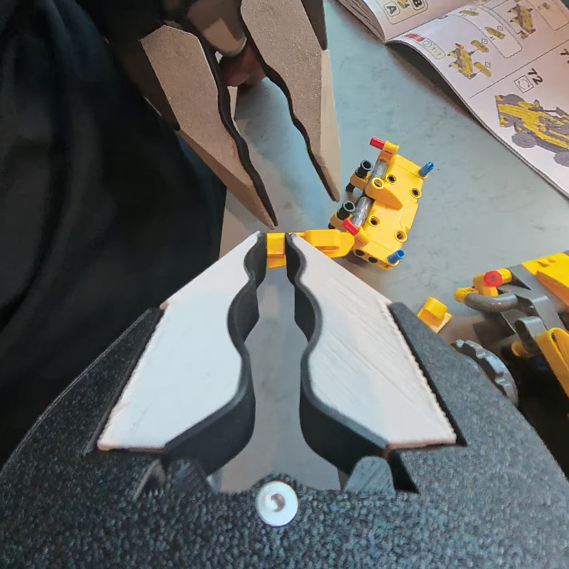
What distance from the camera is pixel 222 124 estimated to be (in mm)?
162

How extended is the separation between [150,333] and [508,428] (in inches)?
3.06

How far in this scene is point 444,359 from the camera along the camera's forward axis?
0.08m

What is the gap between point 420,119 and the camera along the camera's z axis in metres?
0.25

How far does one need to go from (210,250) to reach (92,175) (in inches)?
2.93

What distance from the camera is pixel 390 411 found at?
0.232 feet

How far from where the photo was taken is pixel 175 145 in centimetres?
23.5

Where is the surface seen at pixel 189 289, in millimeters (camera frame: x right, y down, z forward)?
(-27, 1, 102)

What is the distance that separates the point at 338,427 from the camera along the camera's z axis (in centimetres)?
6.9

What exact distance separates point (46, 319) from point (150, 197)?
90 millimetres

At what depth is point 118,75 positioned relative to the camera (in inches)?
8.53

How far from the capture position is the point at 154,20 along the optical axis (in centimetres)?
15.4

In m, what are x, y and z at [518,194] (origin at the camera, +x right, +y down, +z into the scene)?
(0.147, -0.057, 0.227)

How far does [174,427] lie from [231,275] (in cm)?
5.1

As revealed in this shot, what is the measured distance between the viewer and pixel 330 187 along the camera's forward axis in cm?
17.0

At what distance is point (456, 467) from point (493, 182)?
0.22 meters

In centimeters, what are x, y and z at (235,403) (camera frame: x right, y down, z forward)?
(-1.0, 2.3, 7.1)
